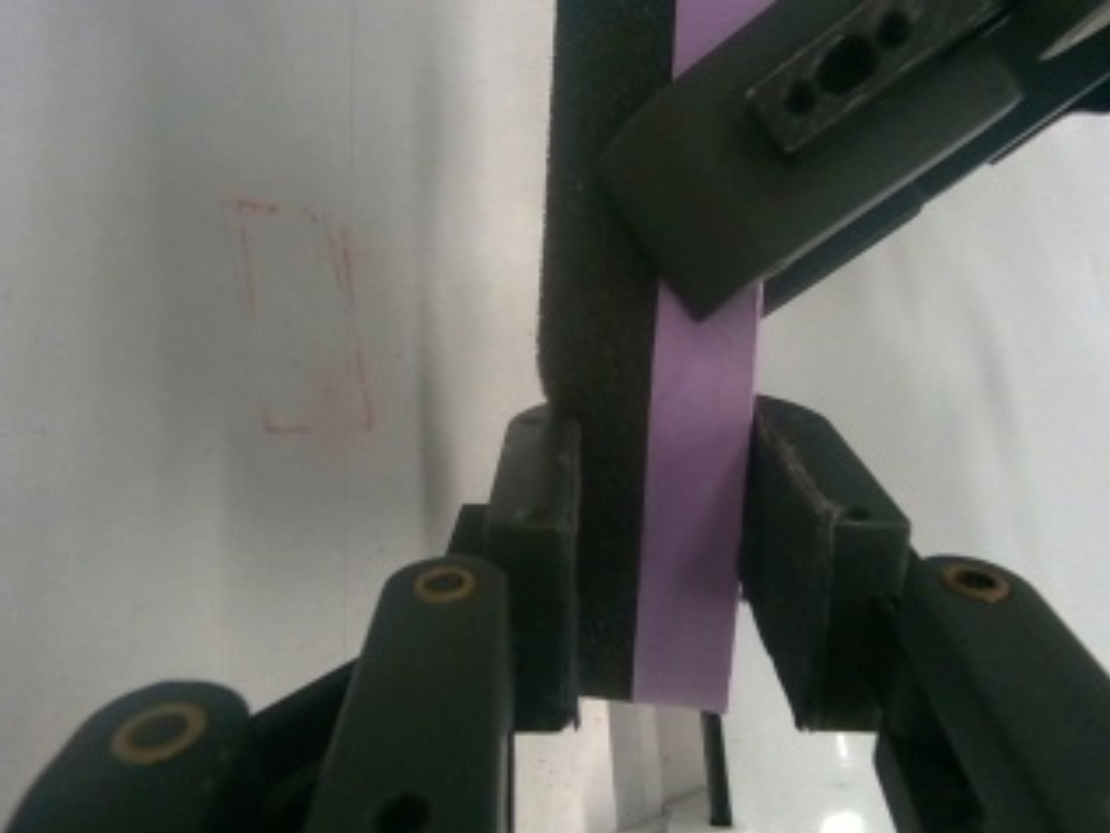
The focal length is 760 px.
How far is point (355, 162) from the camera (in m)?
0.166
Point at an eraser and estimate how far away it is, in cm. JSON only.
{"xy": [695, 435], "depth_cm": 9.3}
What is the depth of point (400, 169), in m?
0.177
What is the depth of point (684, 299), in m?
0.089
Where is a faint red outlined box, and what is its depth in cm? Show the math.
Pixel: (309, 316)
Opposite edges: (283, 204), (321, 436)
Span in the image = √((321 − 283)² + (436 − 204)²) = 235 px
True span ≈ 4.6 cm
Distance = focal length × true span ÷ span in the image = 760 × 4.6 ÷ 235 = 14.9 cm
